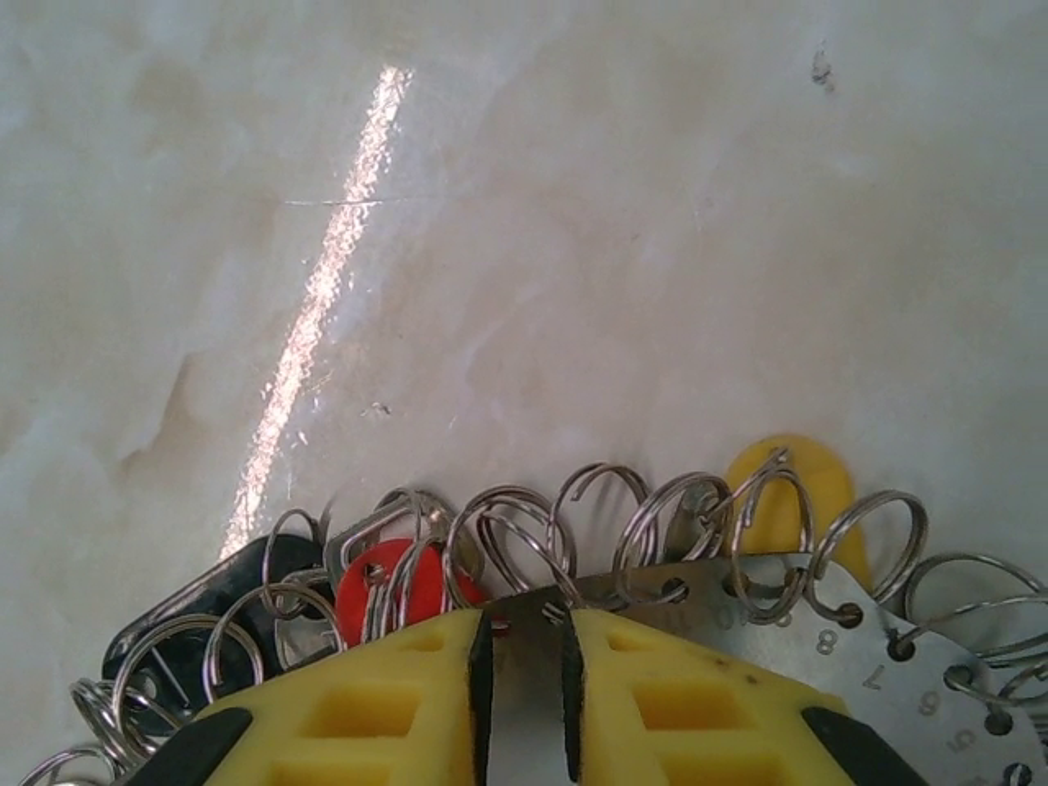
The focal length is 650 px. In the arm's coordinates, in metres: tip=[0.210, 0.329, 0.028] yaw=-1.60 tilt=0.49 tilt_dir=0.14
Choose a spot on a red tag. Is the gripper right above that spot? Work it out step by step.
Red tag: pixel (429, 577)
Where the gripper would land: (535, 615)
Offset right in the picture ~ -0.018 m
Offset up in the picture ~ 0.005 m
Picture right, in the arm's axes = (cos(yaw), sin(yaw)) = (cos(-1.60), sin(-1.60)) = (-0.029, -1.000)
Picture up, in the arm's axes = (-sin(yaw), cos(yaw)) = (1.000, -0.029)
Move = offset right * picture right + offset up * picture up = -0.018 * (-0.029, -1.000) + 0.005 * (1.000, -0.029) = (0.006, 0.018) m
New position = tip + move = (0.210, 0.329) + (0.006, 0.018) = (0.216, 0.347) m
Length of the move = sqrt(0.006**2 + 0.018**2) = 0.019 m
Lined up (within 0.02 m)? 0.019 < 0.02, so yes
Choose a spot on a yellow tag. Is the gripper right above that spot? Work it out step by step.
Yellow tag: pixel (801, 467)
Where the gripper would land: (535, 615)
Offset right in the picture ~ 0.044 m
Offset up in the picture ~ 0.024 m
Picture right, in the arm's axes = (cos(yaw), sin(yaw)) = (cos(-1.60), sin(-1.60)) = (-0.029, -1.000)
Picture up, in the arm's axes = (-sin(yaw), cos(yaw)) = (1.000, -0.029)
Move = offset right * picture right + offset up * picture up = 0.044 * (-0.029, -1.000) + 0.024 * (1.000, -0.029) = (0.023, -0.045) m
New position = tip + move = (0.210, 0.329) + (0.023, -0.045) = (0.233, 0.284) m
Length of the move = sqrt(0.023**2 + (-0.045)**2) = 0.051 m
Lined up (within 0.02 m)? 0.051 >= 0.02, so no
